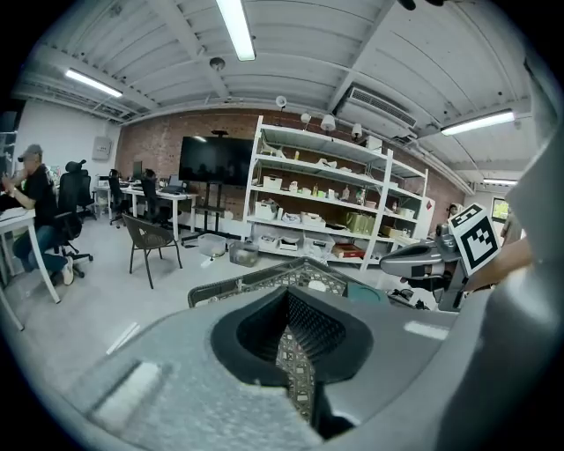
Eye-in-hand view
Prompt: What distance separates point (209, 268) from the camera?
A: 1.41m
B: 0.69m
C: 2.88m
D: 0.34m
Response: A

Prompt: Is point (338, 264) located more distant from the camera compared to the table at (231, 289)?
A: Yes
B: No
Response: A

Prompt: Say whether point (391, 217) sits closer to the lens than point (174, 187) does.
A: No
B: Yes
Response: A

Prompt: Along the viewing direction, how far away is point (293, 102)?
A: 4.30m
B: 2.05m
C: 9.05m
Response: B

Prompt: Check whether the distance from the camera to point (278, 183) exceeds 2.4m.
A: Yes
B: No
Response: B

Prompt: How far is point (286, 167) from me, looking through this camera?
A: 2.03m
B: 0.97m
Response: A

